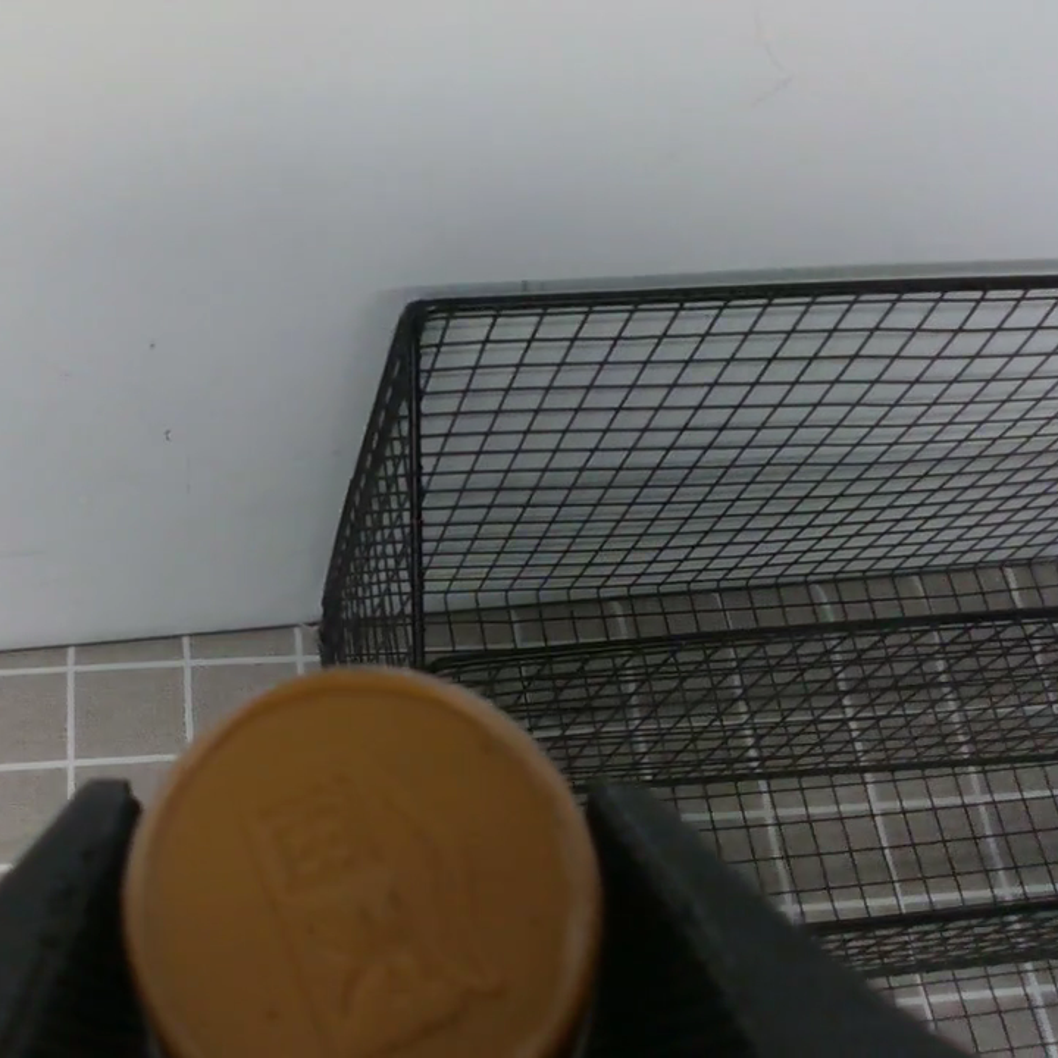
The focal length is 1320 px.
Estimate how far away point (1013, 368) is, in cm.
43.3
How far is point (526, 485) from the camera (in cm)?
47.1
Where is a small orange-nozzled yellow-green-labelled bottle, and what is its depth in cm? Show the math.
Position in the image: (363, 891)
Edges: (128, 863), (595, 863)
Size in the image = 595 − 128 = 467 px
Physical size ≈ 3.1 cm
Distance from the camera = focal length × physical size / size in the image = 1320 × 3.1 / 467 = 8.8 cm
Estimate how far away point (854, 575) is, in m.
0.60
